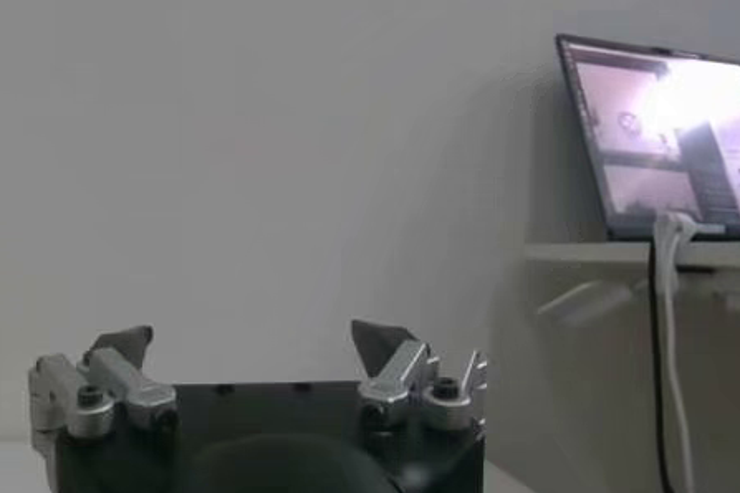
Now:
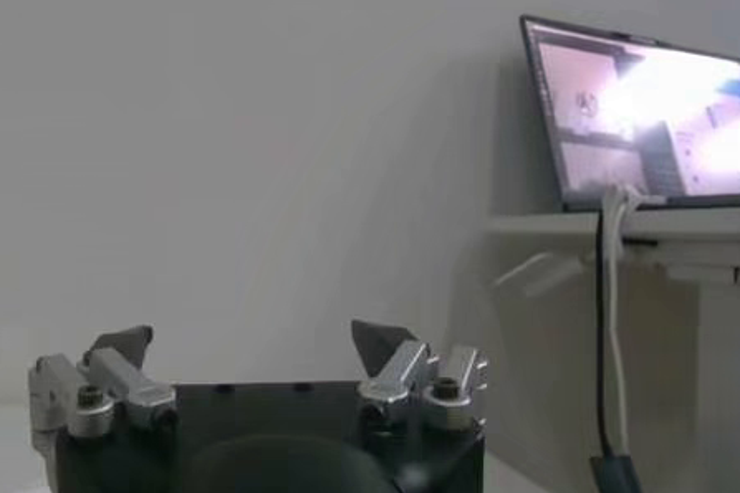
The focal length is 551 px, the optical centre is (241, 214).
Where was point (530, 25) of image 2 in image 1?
[566, 44]
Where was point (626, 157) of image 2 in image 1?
[675, 179]
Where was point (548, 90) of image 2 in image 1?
[588, 110]
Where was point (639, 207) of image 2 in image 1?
[695, 237]
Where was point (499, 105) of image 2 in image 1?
[535, 127]
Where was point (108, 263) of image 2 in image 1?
[142, 298]
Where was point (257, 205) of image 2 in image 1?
[290, 236]
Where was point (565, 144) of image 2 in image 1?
[608, 167]
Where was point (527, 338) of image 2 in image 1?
[573, 368]
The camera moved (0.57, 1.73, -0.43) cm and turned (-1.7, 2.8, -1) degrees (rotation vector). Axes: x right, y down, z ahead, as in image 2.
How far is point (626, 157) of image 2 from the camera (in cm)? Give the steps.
Same point in image 1: (675, 179)
Lens distortion: small
Corrected for the turn = (675, 179) rotated by (1.7, -2.8, 1) degrees = (634, 171)
Shift in y = 171 - 157 = 14 px
Pixels from centre = 171 - 214 = -43 px
Depth = (focal length * move down - pixels from centre * move ahead) / shift = (551 * 1.73 - (-43) * (-0.43)) / 14 = (953.23 - 18.49) / 14 = 934.74 / 14 = 66.8 cm
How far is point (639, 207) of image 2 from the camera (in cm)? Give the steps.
Same point in image 1: (695, 237)
Lens distortion: small
Corrected for the turn = (695, 237) rotated by (1.7, -2.8, 1) degrees = (651, 227)
Shift in y = 227 - 207 = 20 px
Pixels from centre = 227 - 214 = 13 px
Depth = (focal length * move down - pixels from centre * move ahead) / shift = (551 * 1.73 - 13 * (-0.43)) / 20 = (953.23 - (-5.59)) / 20 = 958.82 / 20 = 47.9 cm
